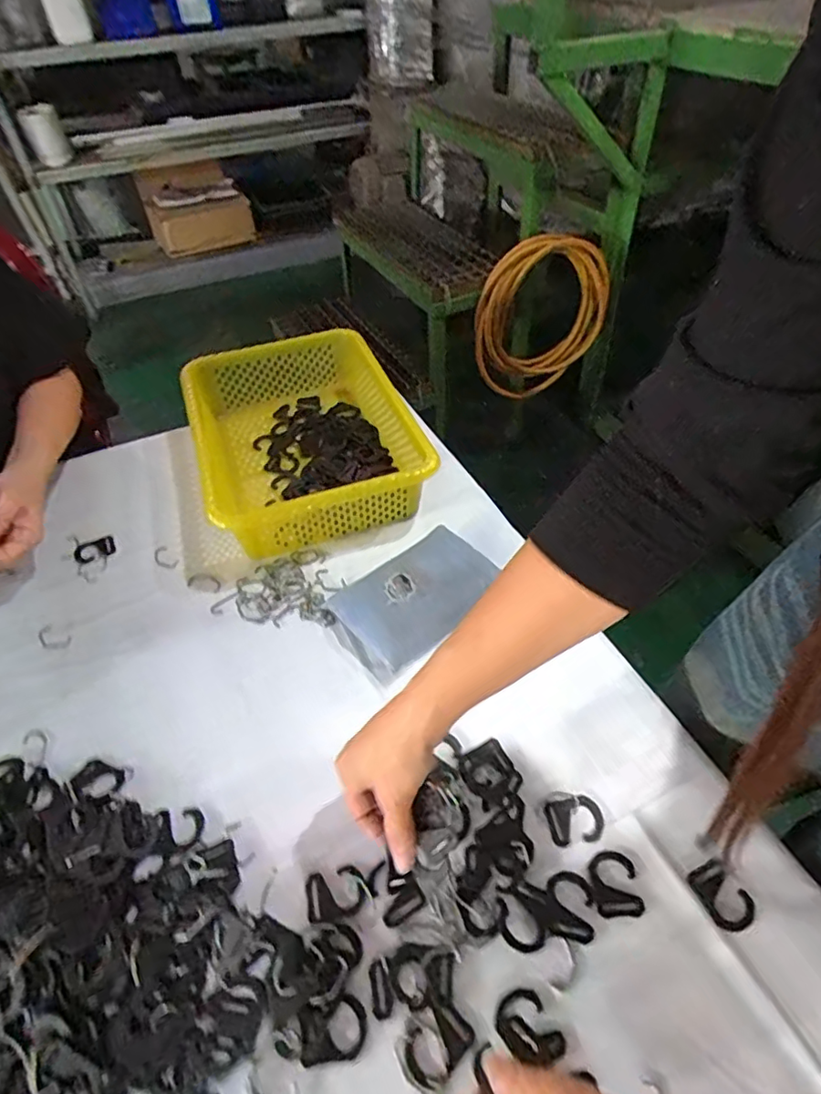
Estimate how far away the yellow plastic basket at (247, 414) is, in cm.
74.8
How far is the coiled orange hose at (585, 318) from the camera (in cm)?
146.4
